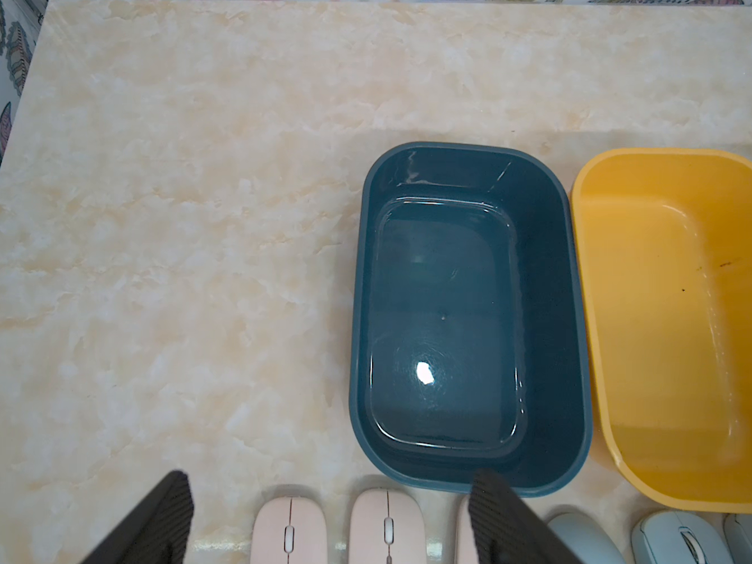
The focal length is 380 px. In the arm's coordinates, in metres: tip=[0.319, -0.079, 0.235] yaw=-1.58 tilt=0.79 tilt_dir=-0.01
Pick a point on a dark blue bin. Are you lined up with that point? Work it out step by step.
Dark blue bin: at (471, 360)
Where the gripper would land, going straight down: (332, 438)
Error right in the picture ≈ 0.119 m
Error up in the picture ≈ 0.059 m
Picture right, in the arm's axes = (cos(yaw), sin(yaw)) = (cos(-1.58), sin(-1.58)) = (-0.009, -1.000)
Picture up, in the arm's axes = (-sin(yaw), cos(yaw)) = (1.000, -0.009)
Move = error right × picture right + error up × picture up = 0.119 × (-0.009, -1.000) + 0.059 × (1.000, -0.009) = (0.058, -0.120) m
Goal = tip + move = (0.319, -0.079) + (0.058, -0.120) = (0.377, -0.199) m
Length of the move = √(0.058² + (-0.120)²) = 0.133 m
Lined up (within 0.02 m)? 0.133 ≥ 0.02, so no
